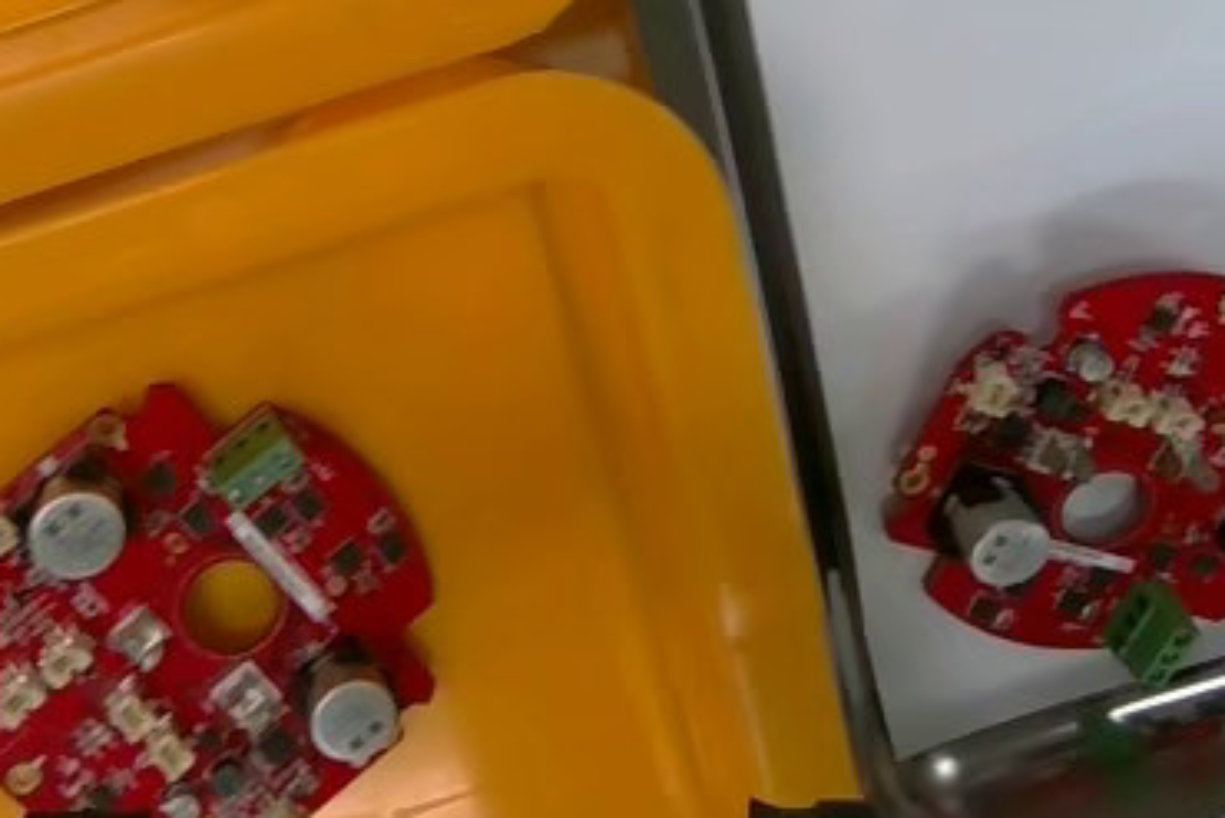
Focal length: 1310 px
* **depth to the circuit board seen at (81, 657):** 9.3 inches.
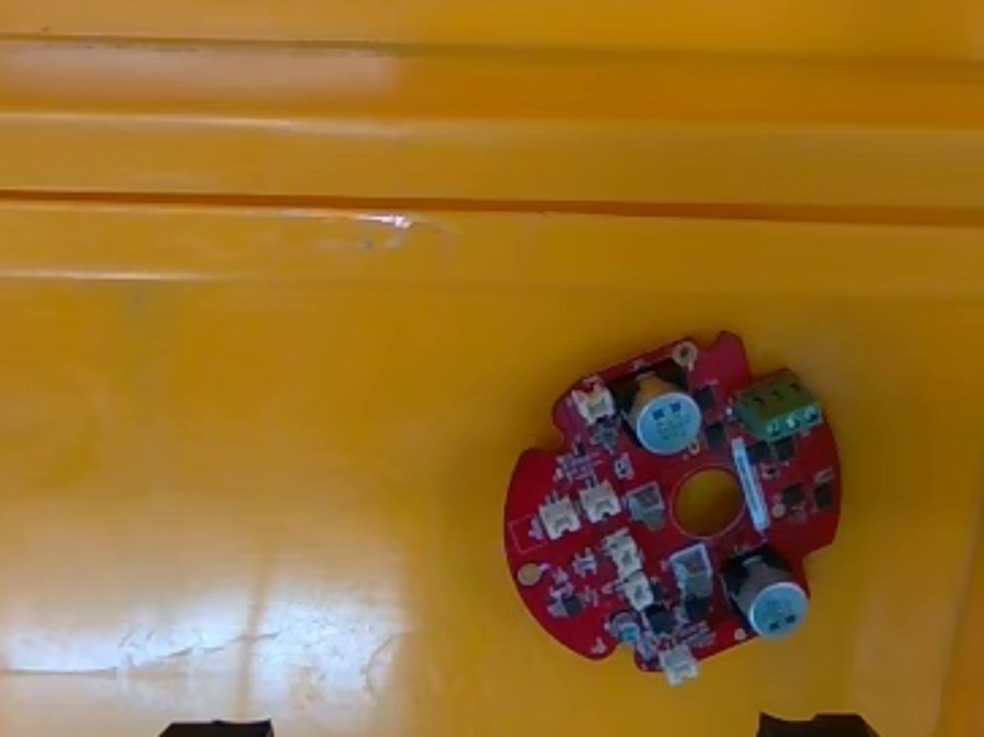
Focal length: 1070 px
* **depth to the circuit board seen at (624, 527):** 10.7 inches.
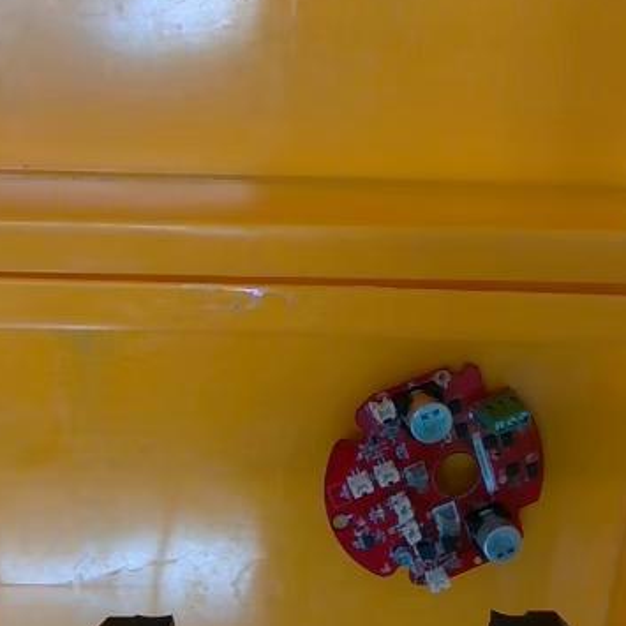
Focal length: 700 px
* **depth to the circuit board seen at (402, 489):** 10.7 inches.
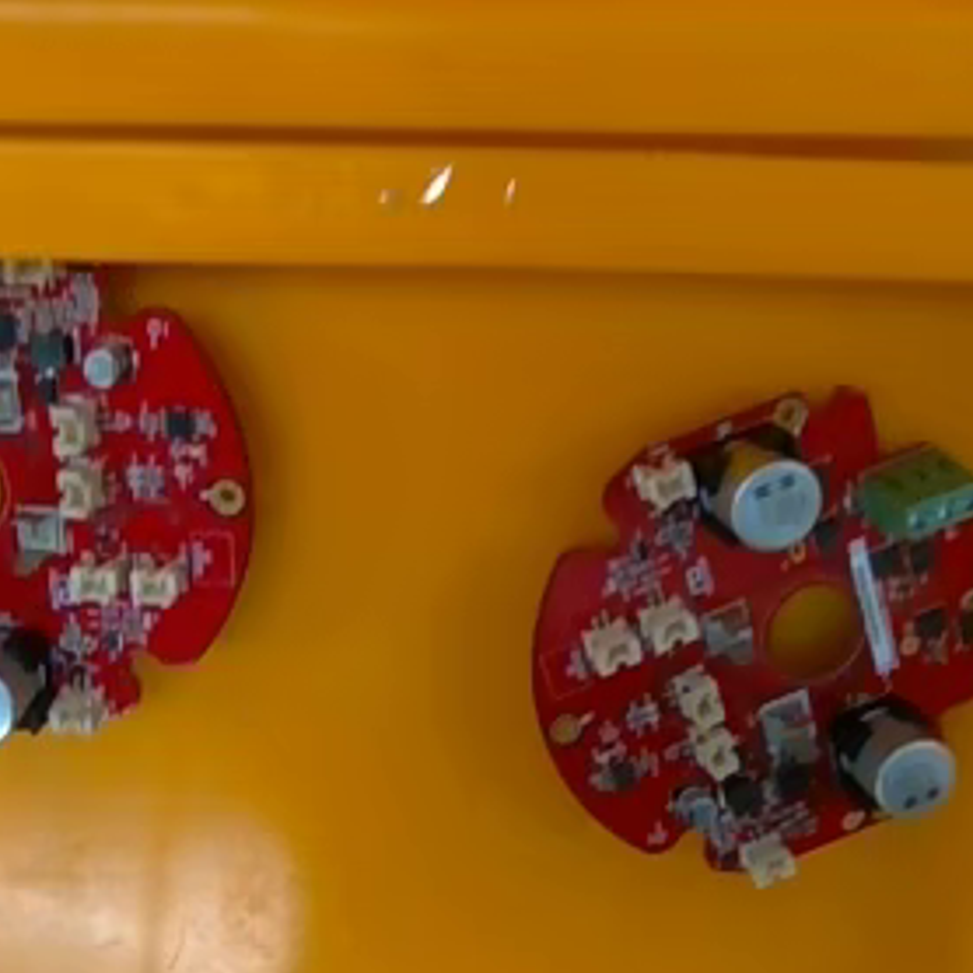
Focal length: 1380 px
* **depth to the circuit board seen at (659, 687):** 9.9 inches.
